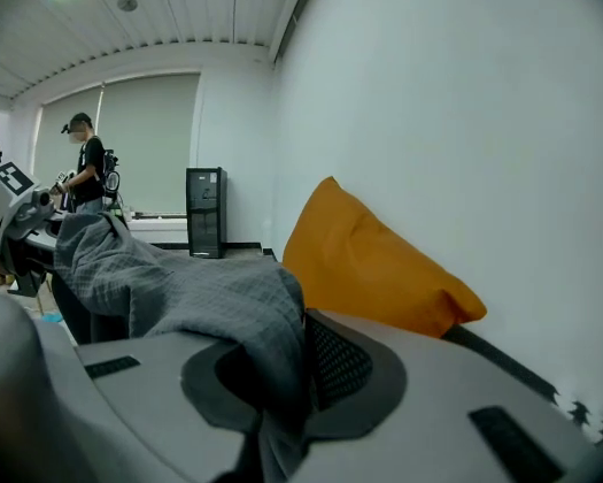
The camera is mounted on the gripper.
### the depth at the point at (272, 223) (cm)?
~233 cm

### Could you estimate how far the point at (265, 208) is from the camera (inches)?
~95 in

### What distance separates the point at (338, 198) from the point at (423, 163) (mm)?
~216 mm

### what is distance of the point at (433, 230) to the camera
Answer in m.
~0.31 m

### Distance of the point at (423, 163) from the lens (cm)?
~31 cm

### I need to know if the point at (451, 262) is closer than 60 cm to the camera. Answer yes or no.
Yes

